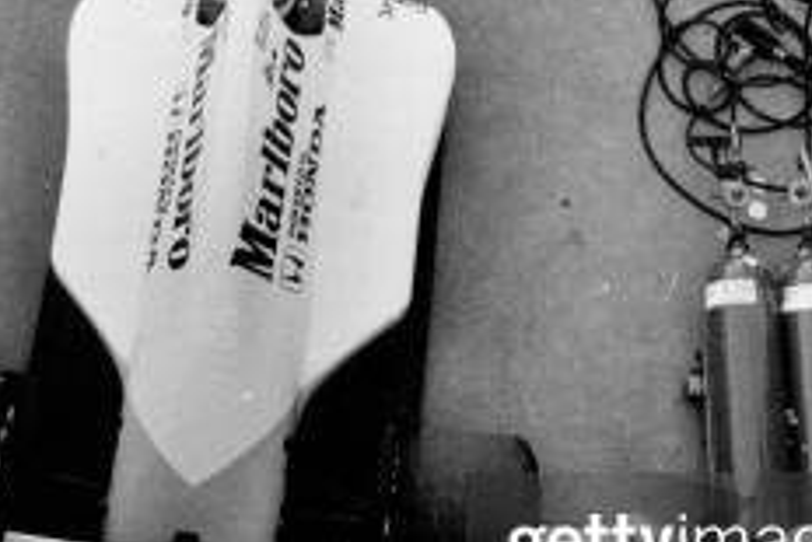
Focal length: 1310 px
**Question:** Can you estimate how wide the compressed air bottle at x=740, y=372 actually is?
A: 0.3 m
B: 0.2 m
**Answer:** B

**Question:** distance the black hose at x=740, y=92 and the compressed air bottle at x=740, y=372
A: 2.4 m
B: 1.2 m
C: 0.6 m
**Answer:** B

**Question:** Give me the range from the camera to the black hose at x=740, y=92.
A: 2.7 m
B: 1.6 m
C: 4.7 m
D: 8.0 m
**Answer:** C

